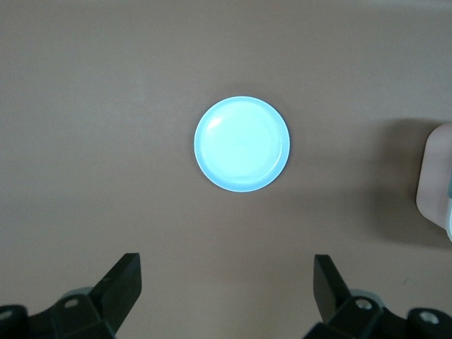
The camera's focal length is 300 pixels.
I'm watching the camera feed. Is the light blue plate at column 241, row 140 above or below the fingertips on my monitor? In the camera image, the light blue plate at column 241, row 140 is above the fingertips.
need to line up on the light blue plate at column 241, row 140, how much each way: Just 0.2 cm right and 6.2 cm up.
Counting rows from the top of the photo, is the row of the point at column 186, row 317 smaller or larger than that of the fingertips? The row number is larger for the point at column 186, row 317.
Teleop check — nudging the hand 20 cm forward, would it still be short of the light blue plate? yes
